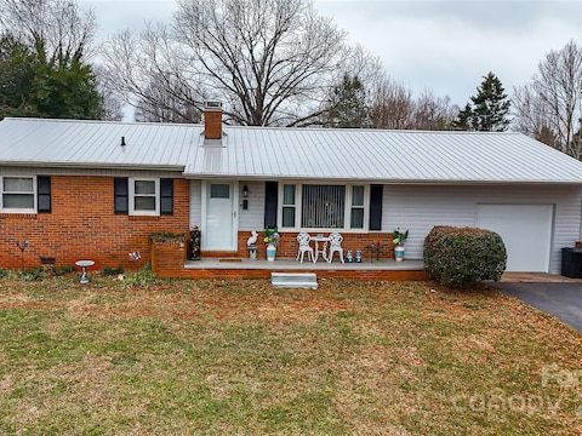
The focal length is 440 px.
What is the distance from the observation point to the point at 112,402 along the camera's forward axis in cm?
446

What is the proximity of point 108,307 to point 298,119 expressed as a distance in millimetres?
19869

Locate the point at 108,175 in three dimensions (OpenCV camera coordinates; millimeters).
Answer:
(-4156, -981, 9887)

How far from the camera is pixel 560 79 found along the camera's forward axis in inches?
879

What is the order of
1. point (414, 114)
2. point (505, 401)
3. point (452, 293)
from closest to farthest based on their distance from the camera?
point (505, 401) < point (452, 293) < point (414, 114)

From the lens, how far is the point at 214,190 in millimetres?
10429

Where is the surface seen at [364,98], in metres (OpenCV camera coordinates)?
(4.29, -7.01, 25.91)

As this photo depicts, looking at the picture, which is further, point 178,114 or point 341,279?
point 178,114

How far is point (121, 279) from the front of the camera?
9386 millimetres

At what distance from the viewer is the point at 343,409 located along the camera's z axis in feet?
14.9

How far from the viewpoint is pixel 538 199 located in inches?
434

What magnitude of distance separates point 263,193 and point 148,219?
277cm

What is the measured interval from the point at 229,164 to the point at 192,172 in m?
1.07

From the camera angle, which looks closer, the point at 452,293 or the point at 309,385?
the point at 309,385

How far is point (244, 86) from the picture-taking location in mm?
25557

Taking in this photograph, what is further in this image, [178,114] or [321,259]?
[178,114]

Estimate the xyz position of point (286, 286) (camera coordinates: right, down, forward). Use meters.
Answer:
(-0.09, 1.45, 9.33)

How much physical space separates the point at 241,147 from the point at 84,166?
389cm

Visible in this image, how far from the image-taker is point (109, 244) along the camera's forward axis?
1010 cm

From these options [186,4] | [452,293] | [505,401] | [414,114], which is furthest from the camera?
[414,114]

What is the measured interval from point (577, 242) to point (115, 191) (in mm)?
11275

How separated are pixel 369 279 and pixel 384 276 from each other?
14.4 inches

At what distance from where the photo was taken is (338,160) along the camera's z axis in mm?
11053
